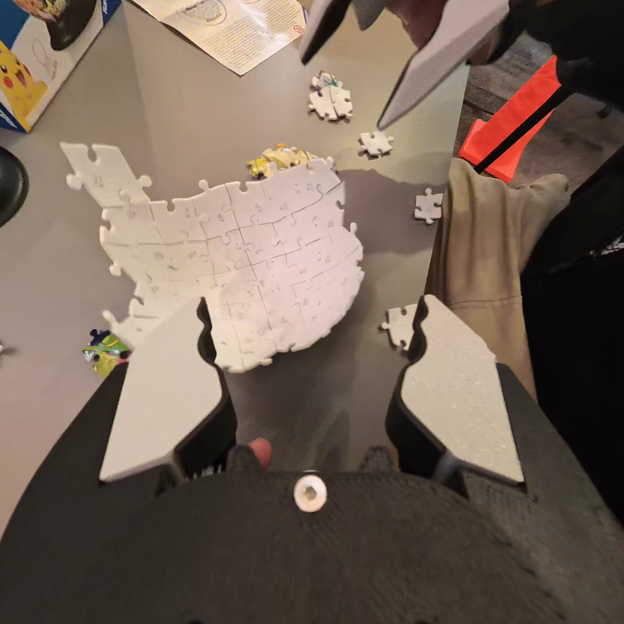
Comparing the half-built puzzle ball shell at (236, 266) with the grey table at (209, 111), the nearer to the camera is the half-built puzzle ball shell.
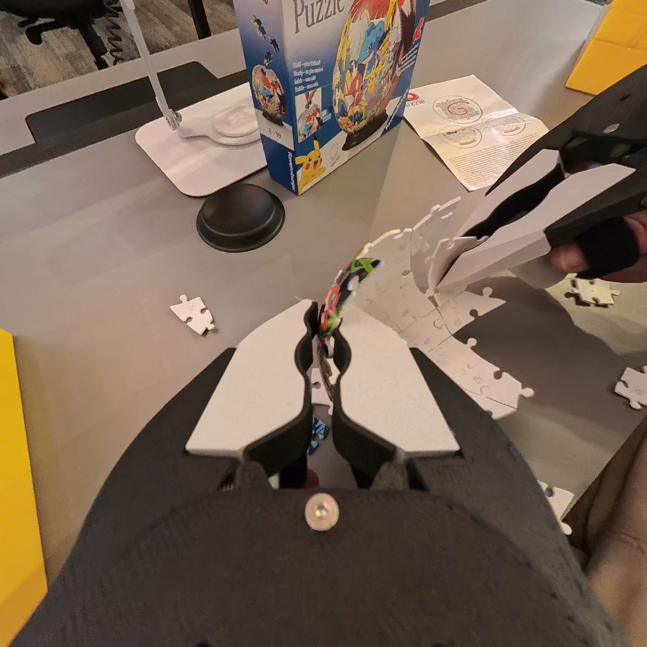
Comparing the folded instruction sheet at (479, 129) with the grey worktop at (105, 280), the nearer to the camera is the grey worktop.
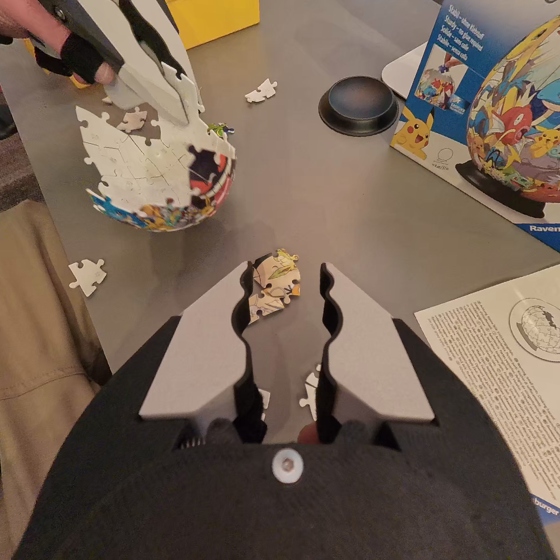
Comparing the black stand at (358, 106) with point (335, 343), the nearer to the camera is point (335, 343).
